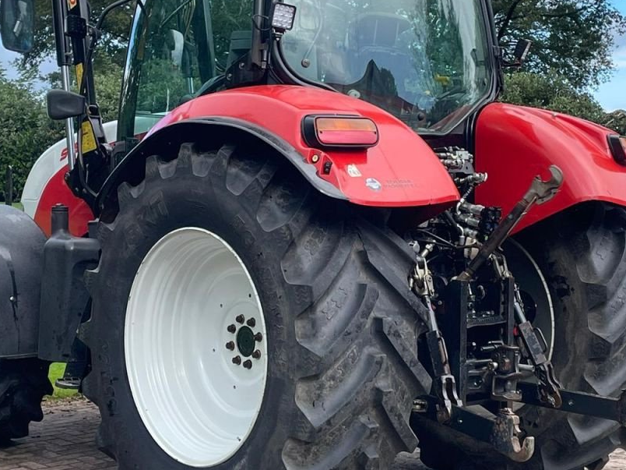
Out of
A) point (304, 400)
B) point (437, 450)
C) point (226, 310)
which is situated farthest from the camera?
point (437, 450)

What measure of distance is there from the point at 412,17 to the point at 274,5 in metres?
0.86

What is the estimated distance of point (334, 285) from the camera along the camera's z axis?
4.05 metres

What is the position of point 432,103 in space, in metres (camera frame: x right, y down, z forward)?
(0.58, -0.64, 5.23)

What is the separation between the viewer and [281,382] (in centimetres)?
407

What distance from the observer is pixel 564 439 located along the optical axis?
5189mm

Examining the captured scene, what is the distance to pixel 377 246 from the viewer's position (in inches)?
165

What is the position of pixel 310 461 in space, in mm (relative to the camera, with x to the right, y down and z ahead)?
(-11, 849, 4034)

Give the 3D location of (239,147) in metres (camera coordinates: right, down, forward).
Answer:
(-0.30, -0.36, 4.39)

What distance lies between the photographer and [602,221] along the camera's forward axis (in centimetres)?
515

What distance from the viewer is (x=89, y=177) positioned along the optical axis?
613 centimetres

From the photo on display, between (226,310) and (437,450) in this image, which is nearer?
(226,310)

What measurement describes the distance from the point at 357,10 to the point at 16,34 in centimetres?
202

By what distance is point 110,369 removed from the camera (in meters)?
4.81

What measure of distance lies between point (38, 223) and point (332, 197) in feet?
11.0

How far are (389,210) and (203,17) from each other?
1.58m

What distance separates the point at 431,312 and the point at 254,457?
937 millimetres

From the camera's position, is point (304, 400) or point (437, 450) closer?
point (304, 400)

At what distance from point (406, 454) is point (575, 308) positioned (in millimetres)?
1653

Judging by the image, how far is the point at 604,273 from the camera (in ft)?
16.6

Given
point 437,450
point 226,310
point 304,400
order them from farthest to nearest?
point 437,450 > point 226,310 > point 304,400

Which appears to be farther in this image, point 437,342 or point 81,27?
point 81,27

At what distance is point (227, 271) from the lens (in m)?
4.72
